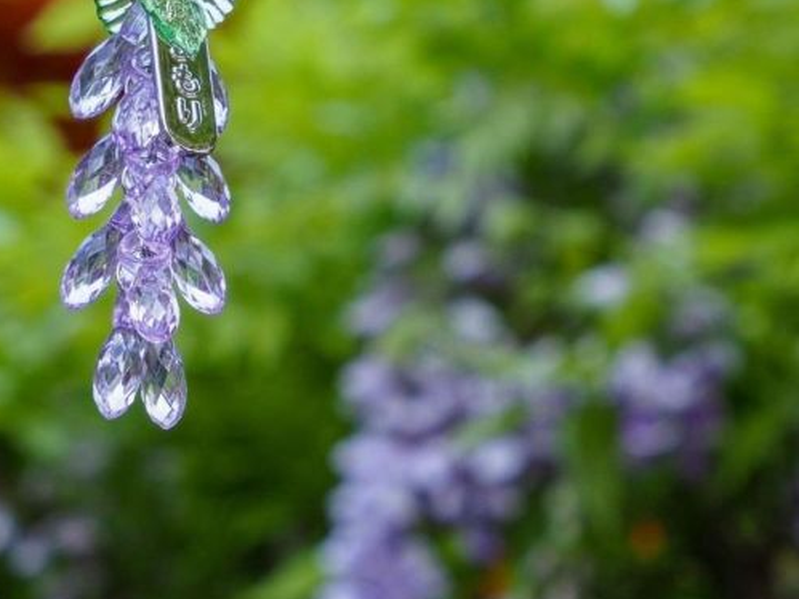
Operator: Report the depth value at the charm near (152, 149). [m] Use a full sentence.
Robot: The charm near (152, 149) appears at a camera distance of 0.308 m.
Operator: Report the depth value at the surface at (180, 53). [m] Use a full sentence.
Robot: The surface at (180, 53) appears at a camera distance of 0.304 m.
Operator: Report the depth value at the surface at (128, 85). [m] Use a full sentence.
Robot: The surface at (128, 85) appears at a camera distance of 0.311 m.
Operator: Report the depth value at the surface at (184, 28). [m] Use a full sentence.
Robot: The surface at (184, 28) appears at a camera distance of 0.305 m.
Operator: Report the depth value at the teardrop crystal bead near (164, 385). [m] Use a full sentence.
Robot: The teardrop crystal bead near (164, 385) appears at a camera distance of 0.300 m.
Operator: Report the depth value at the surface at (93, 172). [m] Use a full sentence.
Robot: The surface at (93, 172) appears at a camera distance of 0.302 m.
